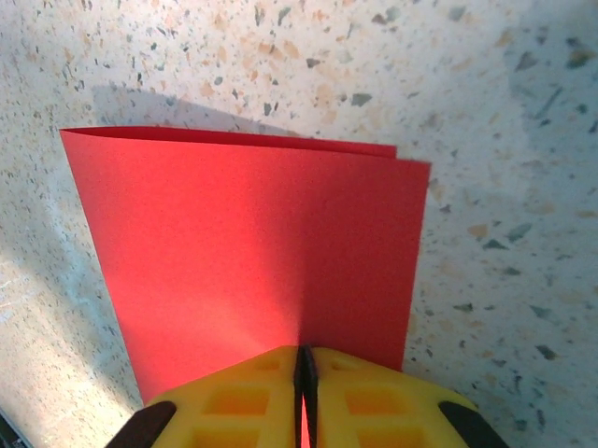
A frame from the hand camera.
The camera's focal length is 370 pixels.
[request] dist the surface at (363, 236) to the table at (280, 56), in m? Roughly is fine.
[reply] 0.04
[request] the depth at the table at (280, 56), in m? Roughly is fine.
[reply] 0.07
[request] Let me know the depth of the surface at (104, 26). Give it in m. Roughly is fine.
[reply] 0.10
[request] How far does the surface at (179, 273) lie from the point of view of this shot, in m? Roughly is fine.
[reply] 0.10
